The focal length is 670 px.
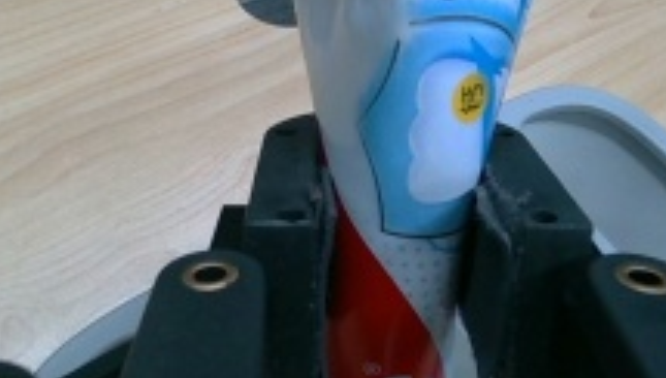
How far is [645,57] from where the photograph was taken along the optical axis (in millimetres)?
327

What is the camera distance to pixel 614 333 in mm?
65

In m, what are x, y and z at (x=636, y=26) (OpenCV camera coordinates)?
(0.154, -0.083, 0.338)

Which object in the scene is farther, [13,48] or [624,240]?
[13,48]

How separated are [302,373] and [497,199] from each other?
3.2cm

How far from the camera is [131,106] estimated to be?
27.1 cm

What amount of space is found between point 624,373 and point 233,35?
0.260 metres

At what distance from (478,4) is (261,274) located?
3.7 cm

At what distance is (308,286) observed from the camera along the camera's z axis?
7.9 centimetres

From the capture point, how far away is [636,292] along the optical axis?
0.070 meters

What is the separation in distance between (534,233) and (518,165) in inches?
0.68

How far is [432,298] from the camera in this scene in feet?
0.291

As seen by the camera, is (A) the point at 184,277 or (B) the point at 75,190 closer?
(A) the point at 184,277

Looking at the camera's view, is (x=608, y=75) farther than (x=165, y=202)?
Yes

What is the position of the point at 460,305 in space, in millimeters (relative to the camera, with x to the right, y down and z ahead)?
(17, 16, 94)

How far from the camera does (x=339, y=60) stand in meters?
0.079

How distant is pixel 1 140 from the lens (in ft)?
0.837

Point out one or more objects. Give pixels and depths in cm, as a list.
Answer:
- tube [410,69]: 7.5 cm
